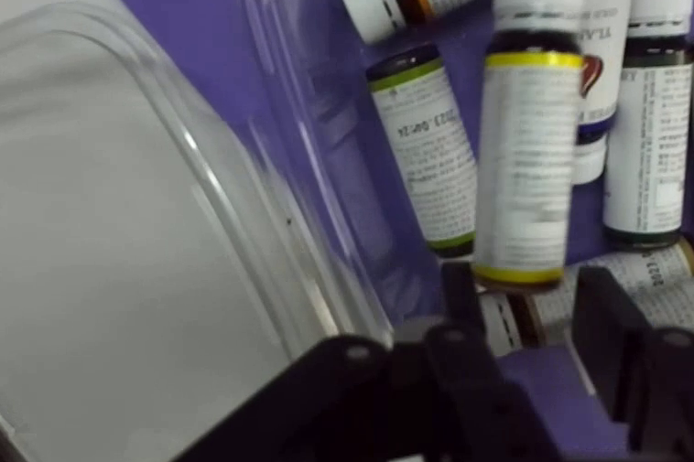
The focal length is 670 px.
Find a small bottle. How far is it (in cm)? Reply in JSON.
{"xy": [648, 133], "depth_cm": 19.6}
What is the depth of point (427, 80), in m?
0.191
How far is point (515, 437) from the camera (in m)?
0.092
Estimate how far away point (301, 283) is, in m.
0.232
